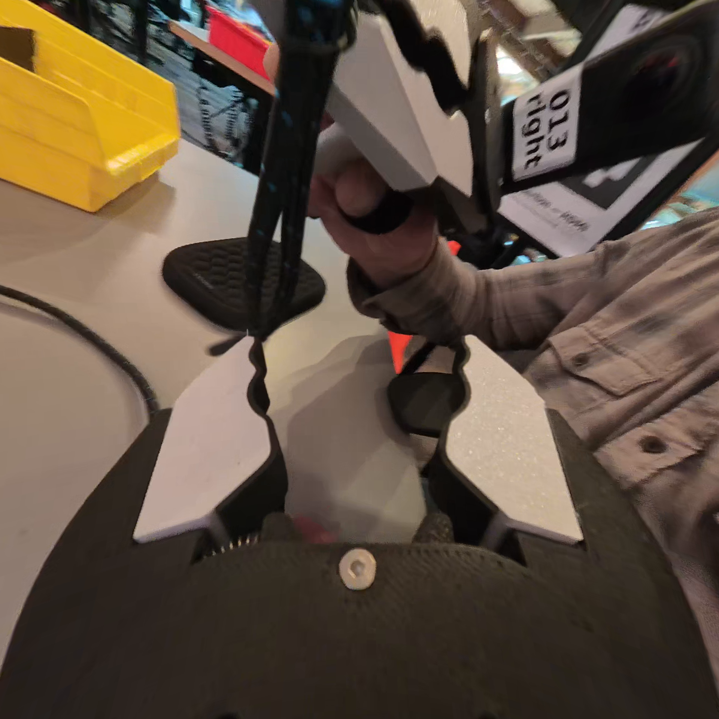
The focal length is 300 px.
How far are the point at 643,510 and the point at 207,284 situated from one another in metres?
0.376

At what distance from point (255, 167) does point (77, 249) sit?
155.6 centimetres

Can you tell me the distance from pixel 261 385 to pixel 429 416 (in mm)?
237

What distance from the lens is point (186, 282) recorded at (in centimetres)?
28.4

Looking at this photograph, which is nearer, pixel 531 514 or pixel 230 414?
pixel 531 514

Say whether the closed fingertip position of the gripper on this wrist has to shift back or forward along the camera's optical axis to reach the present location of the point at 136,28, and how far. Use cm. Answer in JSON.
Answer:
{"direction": "forward", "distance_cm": 256.8}

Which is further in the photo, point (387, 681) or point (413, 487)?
point (413, 487)

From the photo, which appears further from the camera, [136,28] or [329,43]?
[136,28]

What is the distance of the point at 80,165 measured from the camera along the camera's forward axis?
271mm

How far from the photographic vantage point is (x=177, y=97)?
309.1 cm

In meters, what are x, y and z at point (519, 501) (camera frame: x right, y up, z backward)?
(0.033, -0.030, -0.063)

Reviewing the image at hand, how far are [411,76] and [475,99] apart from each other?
71 mm

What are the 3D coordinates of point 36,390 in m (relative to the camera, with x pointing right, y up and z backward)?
(-0.196, -0.019, -0.184)

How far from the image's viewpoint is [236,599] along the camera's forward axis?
1.79 inches

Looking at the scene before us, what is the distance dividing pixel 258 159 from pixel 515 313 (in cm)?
162.9

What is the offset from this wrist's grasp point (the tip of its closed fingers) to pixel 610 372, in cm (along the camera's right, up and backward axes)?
(21.1, -2.1, -11.2)

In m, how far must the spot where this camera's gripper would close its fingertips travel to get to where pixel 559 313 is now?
0.326

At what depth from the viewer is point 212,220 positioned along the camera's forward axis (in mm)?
409

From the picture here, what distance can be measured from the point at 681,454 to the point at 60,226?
518 millimetres

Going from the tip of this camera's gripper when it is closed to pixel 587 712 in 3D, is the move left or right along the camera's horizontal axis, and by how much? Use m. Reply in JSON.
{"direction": "right", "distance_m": 0.027}

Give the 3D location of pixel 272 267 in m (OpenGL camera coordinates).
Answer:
(-0.106, 0.112, -0.366)

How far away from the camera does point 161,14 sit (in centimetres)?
410.3

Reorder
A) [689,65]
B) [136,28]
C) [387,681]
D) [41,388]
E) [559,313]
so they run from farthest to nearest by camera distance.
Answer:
[136,28], [559,313], [41,388], [689,65], [387,681]

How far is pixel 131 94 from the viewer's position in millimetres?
382

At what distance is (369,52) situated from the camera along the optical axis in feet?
0.218

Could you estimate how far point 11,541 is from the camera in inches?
5.52

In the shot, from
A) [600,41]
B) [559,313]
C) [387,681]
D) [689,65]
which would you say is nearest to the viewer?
[387,681]
